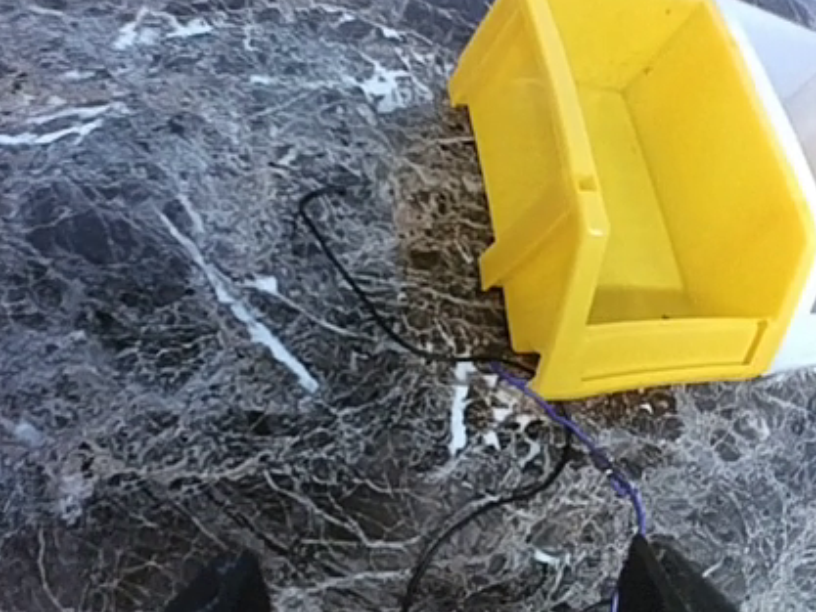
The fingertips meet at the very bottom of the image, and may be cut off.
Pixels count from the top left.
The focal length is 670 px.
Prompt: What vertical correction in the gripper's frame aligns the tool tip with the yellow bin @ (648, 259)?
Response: It's 5.0 centimeters down in the gripper's frame.

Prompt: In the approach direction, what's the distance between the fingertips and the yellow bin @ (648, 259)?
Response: Approx. 21.0 centimeters.

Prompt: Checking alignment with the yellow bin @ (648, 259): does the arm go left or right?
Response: Should be right.

